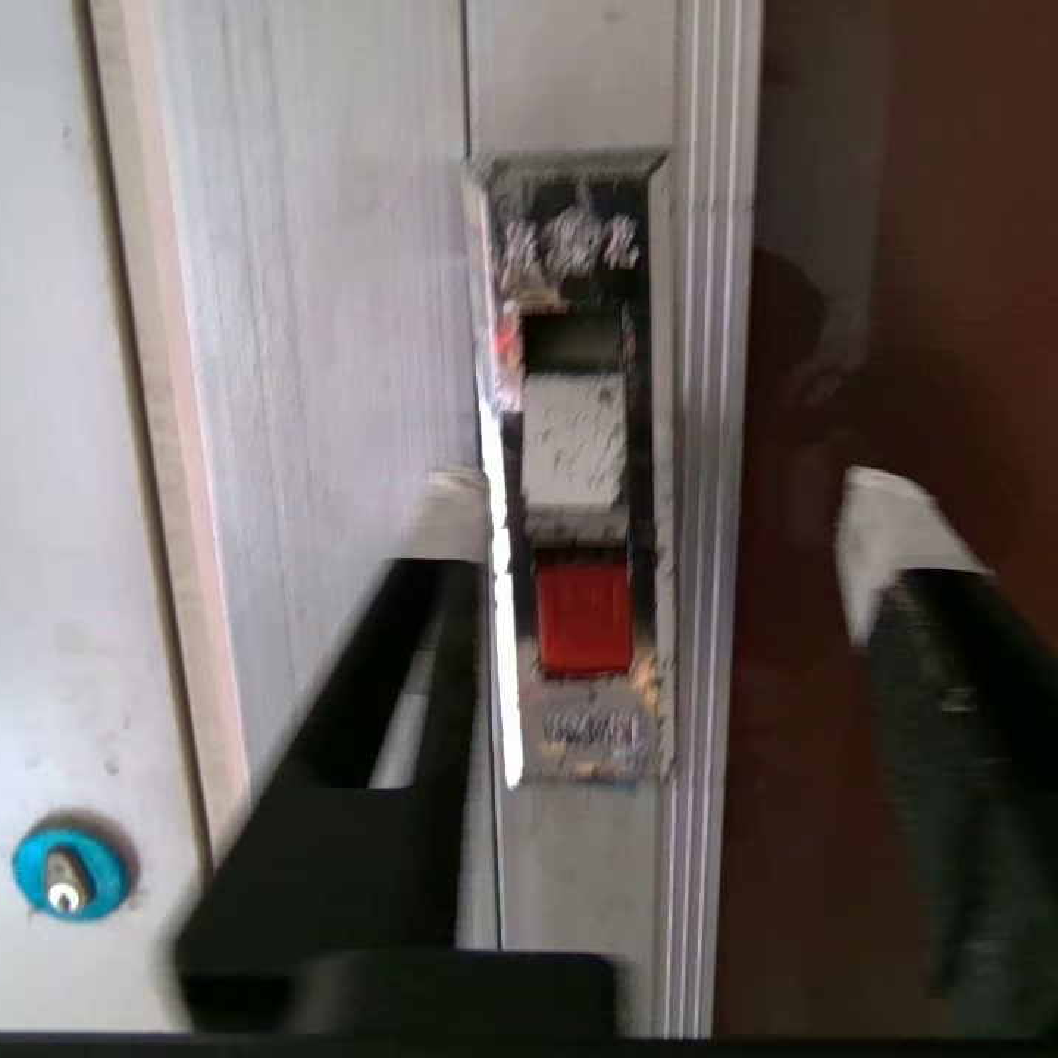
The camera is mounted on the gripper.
**Question:** check: width of the round blue lock < 0.1 meters? True or false?
**Answer:** true

